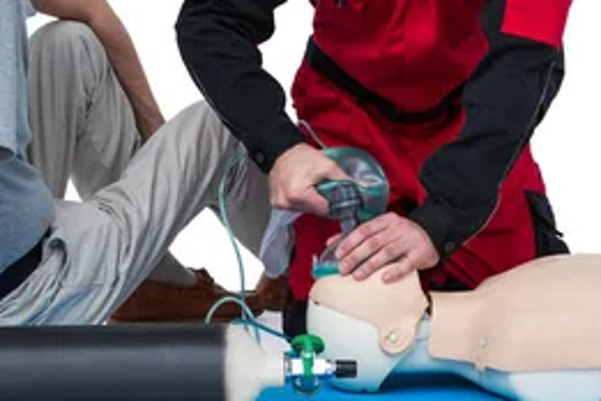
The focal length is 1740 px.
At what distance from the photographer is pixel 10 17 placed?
3.13 metres

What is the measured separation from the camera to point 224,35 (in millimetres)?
3530

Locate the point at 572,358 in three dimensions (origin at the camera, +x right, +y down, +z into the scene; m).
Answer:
(0.48, 0.28, 3.04)

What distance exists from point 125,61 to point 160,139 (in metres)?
0.32

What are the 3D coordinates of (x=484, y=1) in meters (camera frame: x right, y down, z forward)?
(0.39, -0.42, 3.67)

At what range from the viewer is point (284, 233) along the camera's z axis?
3.82 metres

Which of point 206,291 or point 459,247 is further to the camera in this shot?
point 206,291

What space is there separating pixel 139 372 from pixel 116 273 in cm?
62

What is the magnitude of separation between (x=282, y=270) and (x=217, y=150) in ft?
1.04

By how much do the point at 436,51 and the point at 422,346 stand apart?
0.81 metres

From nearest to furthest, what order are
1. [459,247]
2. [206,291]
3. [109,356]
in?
[109,356] < [459,247] < [206,291]

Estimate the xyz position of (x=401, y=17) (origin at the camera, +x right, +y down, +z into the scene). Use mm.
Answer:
(216, -391, 3699)

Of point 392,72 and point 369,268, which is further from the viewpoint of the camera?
point 392,72

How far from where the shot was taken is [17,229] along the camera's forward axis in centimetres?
339

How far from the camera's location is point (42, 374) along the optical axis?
2961 mm

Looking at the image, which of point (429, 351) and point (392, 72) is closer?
point (429, 351)

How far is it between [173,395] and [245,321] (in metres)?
0.86

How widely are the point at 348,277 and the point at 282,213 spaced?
1.83 feet

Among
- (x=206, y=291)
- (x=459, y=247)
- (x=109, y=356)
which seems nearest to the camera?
(x=109, y=356)

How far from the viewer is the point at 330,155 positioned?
3388 mm

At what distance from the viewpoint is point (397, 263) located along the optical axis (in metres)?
3.21

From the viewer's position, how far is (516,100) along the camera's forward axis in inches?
136

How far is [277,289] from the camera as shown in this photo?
411 cm
